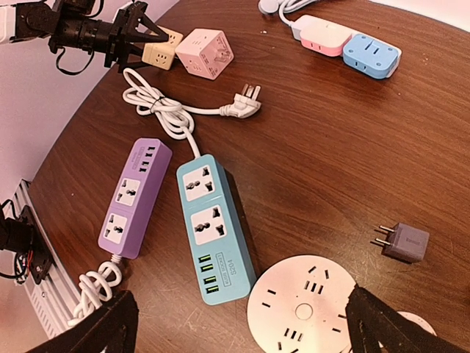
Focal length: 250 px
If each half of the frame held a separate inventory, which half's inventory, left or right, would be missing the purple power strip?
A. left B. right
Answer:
B
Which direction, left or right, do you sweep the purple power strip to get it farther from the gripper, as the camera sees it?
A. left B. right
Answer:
A
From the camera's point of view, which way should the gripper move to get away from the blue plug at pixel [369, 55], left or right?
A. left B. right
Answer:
A
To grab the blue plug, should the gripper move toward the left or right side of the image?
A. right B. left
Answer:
A
